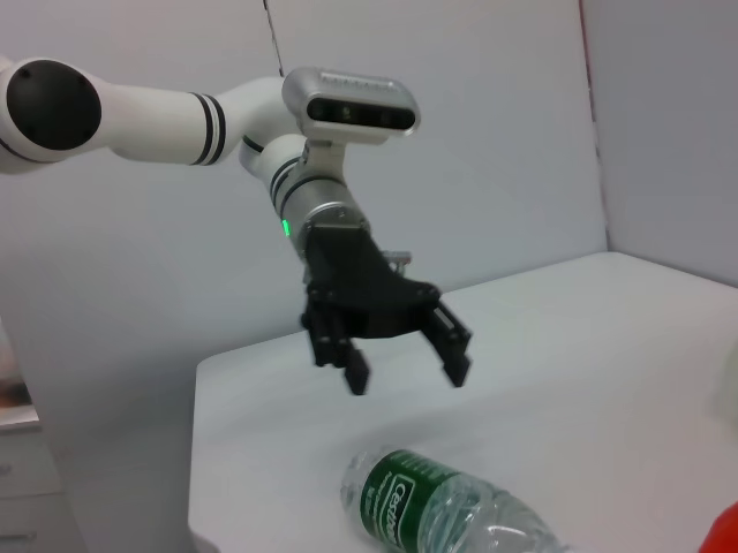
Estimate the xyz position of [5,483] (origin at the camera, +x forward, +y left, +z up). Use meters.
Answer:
(1.514, 0.799, -0.442)

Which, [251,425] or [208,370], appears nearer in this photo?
[251,425]

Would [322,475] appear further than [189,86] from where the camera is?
No

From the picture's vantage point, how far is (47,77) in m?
0.433

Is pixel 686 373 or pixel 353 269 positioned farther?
pixel 686 373

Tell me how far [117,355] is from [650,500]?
2.173ft

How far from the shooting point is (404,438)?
1.935 ft

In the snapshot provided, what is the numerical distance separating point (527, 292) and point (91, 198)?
546 millimetres

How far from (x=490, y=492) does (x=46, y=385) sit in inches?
26.47

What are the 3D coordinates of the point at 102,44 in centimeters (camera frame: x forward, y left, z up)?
(79.6, 31.0, 26.4)

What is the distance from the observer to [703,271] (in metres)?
0.822

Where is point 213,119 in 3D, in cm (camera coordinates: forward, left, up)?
(53.7, 12.4, 12.2)

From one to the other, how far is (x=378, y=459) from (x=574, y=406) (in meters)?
0.217

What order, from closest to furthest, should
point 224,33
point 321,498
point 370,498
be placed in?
point 370,498
point 321,498
point 224,33

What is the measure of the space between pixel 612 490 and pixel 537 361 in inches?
9.04

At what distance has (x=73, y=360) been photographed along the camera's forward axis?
869 mm

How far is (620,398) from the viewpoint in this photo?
0.585 meters

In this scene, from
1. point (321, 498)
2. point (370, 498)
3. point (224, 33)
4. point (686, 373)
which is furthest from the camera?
point (224, 33)

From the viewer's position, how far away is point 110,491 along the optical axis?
0.920m

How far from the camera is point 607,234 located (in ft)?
3.290

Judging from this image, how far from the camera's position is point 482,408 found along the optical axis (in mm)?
613

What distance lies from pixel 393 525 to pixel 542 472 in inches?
5.62

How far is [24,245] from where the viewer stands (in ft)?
2.710
